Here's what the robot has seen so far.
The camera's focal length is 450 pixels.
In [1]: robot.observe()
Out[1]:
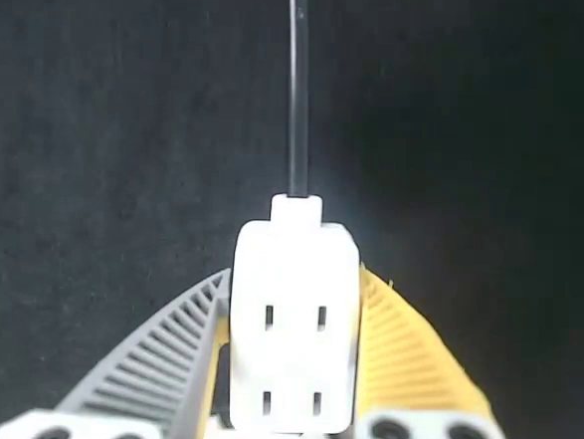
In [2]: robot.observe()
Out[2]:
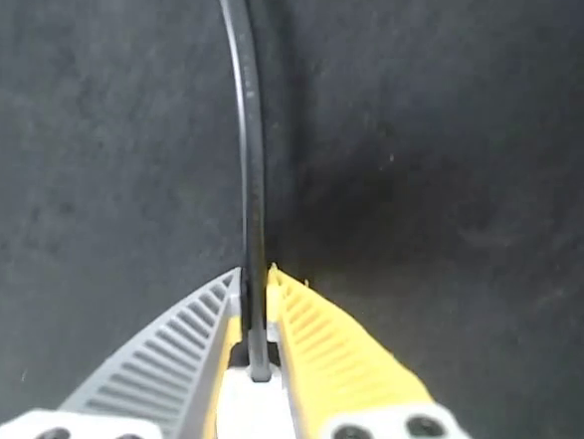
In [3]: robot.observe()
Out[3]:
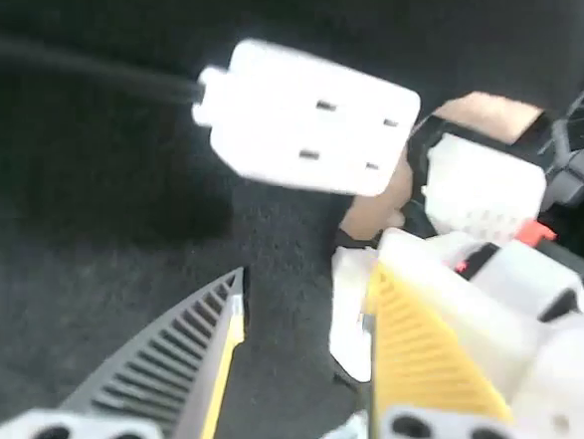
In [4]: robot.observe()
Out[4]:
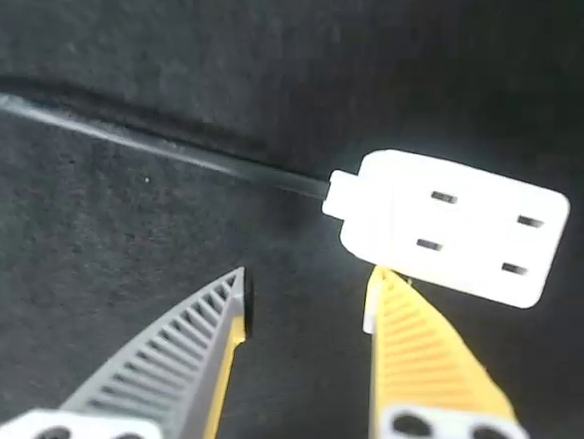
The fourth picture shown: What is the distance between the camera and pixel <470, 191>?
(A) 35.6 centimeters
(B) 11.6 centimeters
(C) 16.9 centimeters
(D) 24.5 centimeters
B

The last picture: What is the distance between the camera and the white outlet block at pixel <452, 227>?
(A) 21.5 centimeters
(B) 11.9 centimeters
B

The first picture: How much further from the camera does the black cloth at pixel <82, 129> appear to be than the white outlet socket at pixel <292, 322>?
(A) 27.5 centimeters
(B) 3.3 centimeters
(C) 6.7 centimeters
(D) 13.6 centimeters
C

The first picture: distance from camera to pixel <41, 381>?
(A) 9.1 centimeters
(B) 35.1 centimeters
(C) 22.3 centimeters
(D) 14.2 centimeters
C

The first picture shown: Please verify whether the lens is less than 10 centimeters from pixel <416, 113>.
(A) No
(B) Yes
A

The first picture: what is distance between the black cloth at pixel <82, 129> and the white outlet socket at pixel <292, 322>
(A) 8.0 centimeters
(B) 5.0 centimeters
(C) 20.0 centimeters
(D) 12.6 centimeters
D

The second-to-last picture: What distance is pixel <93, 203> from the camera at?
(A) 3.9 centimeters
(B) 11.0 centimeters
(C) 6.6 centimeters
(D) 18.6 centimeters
B

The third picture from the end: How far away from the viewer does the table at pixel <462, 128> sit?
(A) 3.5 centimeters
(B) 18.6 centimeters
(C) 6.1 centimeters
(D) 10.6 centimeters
D

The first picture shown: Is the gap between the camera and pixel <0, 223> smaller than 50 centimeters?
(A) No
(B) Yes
B

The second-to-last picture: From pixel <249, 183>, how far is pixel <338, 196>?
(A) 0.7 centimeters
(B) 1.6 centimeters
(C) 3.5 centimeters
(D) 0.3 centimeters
C

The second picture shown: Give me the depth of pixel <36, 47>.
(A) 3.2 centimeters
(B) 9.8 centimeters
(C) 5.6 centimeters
B

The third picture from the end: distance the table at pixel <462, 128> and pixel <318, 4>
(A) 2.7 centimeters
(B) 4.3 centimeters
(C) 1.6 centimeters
B

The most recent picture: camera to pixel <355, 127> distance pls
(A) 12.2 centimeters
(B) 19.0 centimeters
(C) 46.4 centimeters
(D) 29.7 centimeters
A

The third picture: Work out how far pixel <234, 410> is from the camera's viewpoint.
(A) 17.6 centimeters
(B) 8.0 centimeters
A

